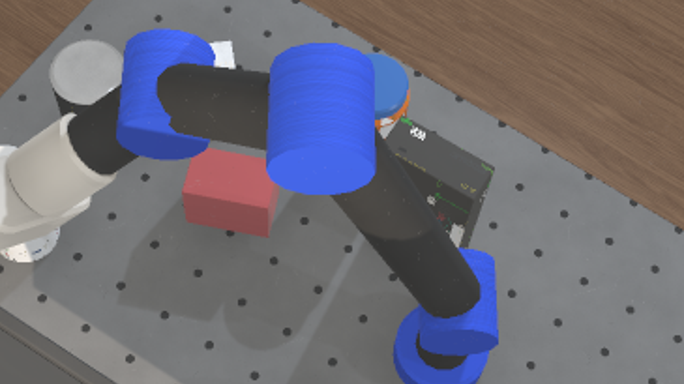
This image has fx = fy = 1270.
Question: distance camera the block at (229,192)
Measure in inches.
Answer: That's 44.5 inches.

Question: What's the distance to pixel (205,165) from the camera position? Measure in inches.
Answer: The depth is 44.9 inches.

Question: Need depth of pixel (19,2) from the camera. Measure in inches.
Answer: It's 92.6 inches away.

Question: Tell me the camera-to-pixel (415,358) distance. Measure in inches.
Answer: Roughly 43.4 inches.

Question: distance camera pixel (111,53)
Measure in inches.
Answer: Approximately 44.1 inches.

